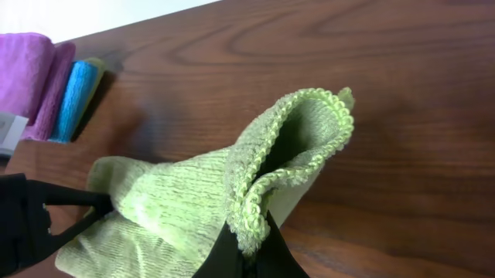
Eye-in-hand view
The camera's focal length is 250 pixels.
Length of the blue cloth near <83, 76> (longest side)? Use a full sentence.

The object referred to as the blue cloth near <83, 76> is roughly 0.115 m long.

